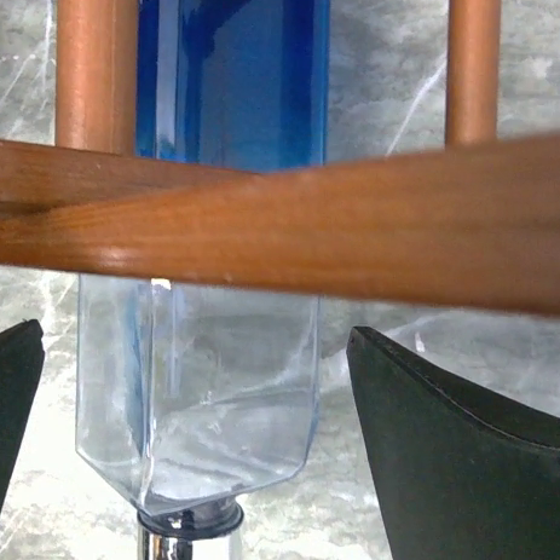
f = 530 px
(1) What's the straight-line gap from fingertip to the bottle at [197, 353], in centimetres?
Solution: My estimate: 1.0 cm.
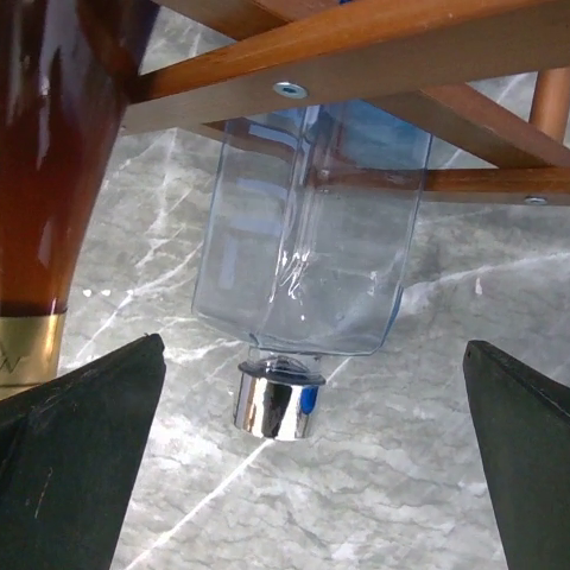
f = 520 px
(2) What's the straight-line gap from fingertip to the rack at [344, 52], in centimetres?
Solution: My estimate: 8.3 cm.
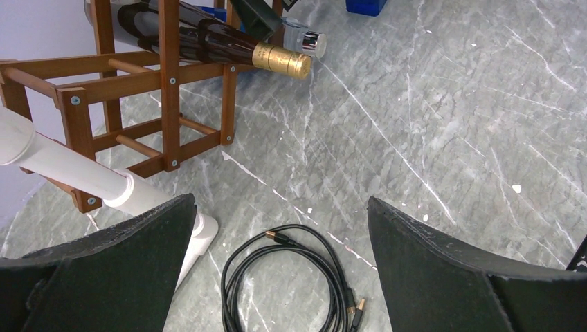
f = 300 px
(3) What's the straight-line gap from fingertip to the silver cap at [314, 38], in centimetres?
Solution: My estimate: 31.8 cm.
